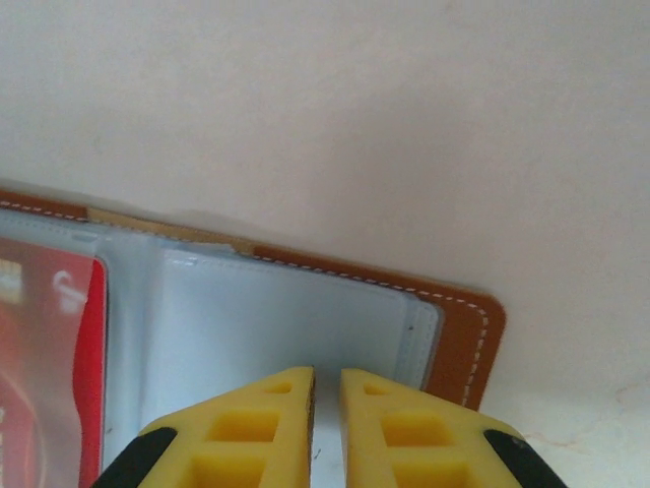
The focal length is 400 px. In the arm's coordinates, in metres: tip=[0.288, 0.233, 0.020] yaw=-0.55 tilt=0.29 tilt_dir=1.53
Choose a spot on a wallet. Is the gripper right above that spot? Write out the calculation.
Wallet: pixel (213, 310)
Going straight down, the gripper lands at: (330, 380)
Gap right in the picture ≈ -0.029 m
Gap up in the picture ≈ 0.016 m
Picture right, in the arm's axes = (cos(yaw), sin(yaw)) = (cos(-0.55), sin(-0.55)) = (0.853, -0.523)
Picture up, in the arm's axes = (-sin(yaw), cos(yaw)) = (0.523, 0.853)
Move = gap right × picture right + gap up × picture up = -0.029 × (0.853, -0.523) + 0.016 × (0.523, 0.853) = (-0.016, 0.029) m
Target = tip + move = (0.288, 0.233) + (-0.016, 0.029) = (0.272, 0.262) m
Length of the move = √((-0.016)² + 0.029²) = 0.033 m
Lined up (within 0.02 m)? 0.033 ≥ 0.02, so no
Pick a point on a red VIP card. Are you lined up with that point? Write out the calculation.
Red VIP card: pixel (53, 290)
Going straight down, the gripper lands at: (330, 380)
Gap right in the picture ≈ -0.071 m
Gap up in the picture ≈ 0.020 m
Picture right, in the arm's axes = (cos(yaw), sin(yaw)) = (cos(-0.55), sin(-0.55)) = (0.853, -0.523)
Picture up, in the arm's axes = (-sin(yaw), cos(yaw)) = (0.523, 0.853)
Move = gap right × picture right + gap up × picture up = -0.071 × (0.853, -0.523) + 0.020 × (0.523, 0.853) = (-0.050, 0.054) m
Target = tip + move = (0.288, 0.233) + (-0.050, 0.054) = (0.238, 0.287) m
Length of the move = √((-0.050)² + 0.054²) = 0.074 m
Lined up (within 0.02 m)? 0.074 ≥ 0.02, so no
